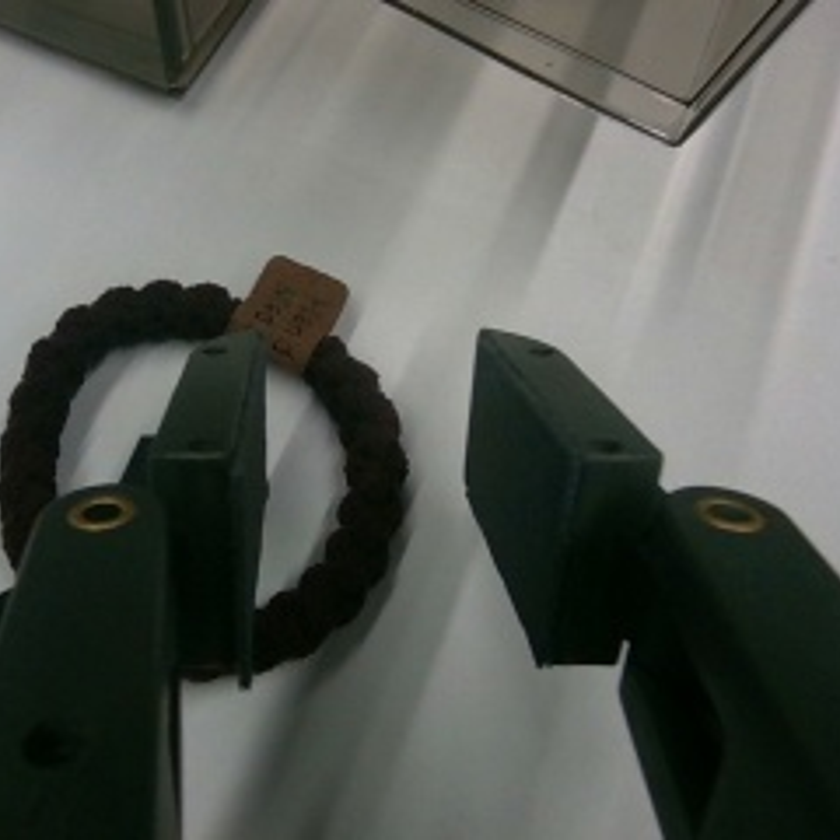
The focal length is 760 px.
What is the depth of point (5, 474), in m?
0.109
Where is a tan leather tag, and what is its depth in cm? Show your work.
Location: (295, 299)
Edges: (255, 286), (328, 335)
Apparent span = sqrt((328 - 255)^2 + (335 - 286)^2) = 88 px
Actual span ≈ 1.4 cm
Distance = focal length * actual span / apparent span = 760 * 1.4 / 88 = 12.1 cm
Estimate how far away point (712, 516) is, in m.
0.069
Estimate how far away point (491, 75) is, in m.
0.148
